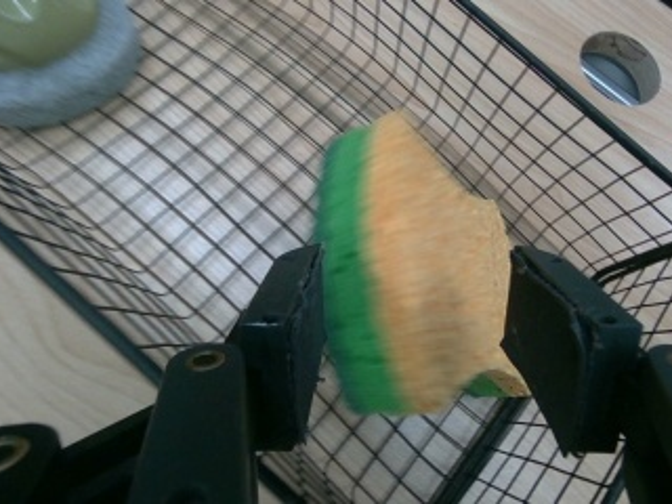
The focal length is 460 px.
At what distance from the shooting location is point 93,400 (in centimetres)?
17.6

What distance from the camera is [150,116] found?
20.9cm

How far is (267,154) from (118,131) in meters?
0.064

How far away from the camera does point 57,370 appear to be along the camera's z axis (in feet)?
0.583

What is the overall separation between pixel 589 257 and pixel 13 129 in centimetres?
26.0

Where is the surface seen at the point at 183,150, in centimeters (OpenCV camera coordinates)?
(-6.6, -4.5, 20.6)

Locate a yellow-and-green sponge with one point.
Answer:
(410, 280)

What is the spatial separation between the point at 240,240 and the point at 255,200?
0.019 metres

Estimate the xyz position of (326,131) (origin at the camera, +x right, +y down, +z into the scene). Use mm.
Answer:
(-4, -56, 214)

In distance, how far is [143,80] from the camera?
214 millimetres

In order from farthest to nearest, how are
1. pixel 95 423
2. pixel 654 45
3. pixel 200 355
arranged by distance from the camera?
pixel 654 45 > pixel 95 423 > pixel 200 355

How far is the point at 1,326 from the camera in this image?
181 millimetres

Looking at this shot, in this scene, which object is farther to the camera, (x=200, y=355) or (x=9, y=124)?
(x=9, y=124)

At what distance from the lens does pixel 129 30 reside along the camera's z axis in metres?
0.201

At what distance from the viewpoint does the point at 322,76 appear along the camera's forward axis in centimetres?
22.2

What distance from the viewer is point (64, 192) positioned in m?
0.197

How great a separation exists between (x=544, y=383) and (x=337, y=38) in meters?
0.203

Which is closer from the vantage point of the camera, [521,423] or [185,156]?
[521,423]
